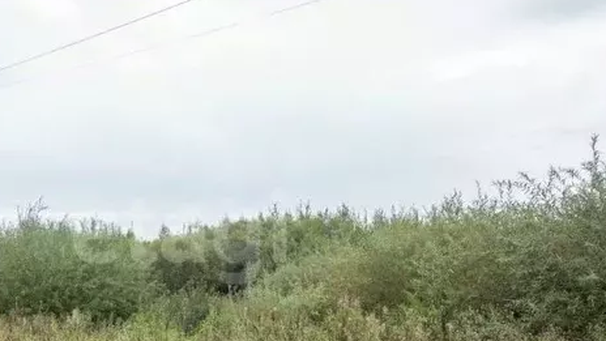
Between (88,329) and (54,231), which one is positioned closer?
(88,329)

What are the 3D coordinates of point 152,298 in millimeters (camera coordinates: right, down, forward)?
(-3525, 3006, 15383)

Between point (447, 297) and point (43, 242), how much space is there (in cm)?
907

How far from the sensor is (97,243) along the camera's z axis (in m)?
15.7

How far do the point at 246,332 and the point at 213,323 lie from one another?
212 centimetres

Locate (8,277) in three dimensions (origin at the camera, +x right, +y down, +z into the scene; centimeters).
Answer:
(-660, 239, 1427)

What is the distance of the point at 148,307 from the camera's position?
14.8m

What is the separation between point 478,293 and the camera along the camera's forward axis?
1016 centimetres

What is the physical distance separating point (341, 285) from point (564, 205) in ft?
14.3

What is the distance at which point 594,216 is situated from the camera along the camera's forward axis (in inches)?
370

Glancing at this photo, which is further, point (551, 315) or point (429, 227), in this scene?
point (429, 227)

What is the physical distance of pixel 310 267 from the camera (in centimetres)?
1500

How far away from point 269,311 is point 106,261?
14.2ft

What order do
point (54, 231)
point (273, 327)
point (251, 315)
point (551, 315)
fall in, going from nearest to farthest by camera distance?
point (551, 315) → point (273, 327) → point (251, 315) → point (54, 231)

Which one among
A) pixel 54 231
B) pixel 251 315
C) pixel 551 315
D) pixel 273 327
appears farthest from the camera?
pixel 54 231

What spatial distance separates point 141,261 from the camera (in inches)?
652

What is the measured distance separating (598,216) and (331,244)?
8.39m

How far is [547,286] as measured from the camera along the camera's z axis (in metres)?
9.34

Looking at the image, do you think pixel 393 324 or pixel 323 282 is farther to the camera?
pixel 323 282

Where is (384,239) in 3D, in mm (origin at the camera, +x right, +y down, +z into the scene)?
(1462, 1328, 13062)

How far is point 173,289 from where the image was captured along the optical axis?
19293 millimetres

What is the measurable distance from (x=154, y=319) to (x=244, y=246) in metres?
6.36

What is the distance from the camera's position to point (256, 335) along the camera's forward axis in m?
10.3
